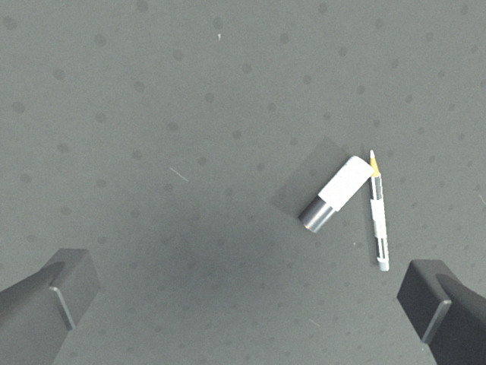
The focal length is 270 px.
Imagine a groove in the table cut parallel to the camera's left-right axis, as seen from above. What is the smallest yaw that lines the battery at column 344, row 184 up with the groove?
49°
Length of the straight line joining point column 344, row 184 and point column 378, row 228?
7.4 cm
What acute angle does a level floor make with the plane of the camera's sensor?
24°
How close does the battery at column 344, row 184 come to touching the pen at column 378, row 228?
0.5 cm
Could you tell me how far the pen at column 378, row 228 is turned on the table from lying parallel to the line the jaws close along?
72°
